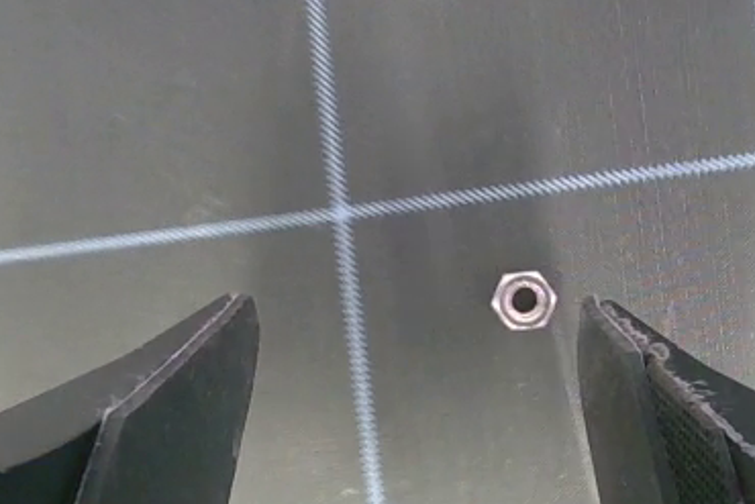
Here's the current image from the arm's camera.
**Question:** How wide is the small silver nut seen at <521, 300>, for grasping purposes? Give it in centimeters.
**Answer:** 1.5 centimeters

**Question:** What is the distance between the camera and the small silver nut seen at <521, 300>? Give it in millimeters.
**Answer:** 190 millimeters

